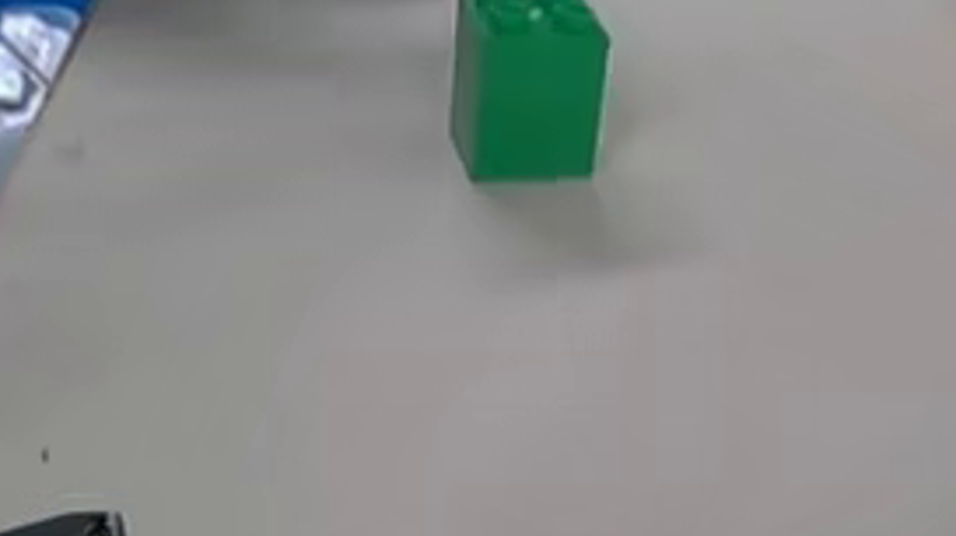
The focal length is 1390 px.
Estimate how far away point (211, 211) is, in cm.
32.1
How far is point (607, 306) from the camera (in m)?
0.303
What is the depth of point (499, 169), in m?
0.339
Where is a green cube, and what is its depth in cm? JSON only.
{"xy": [530, 47], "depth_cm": 31.8}
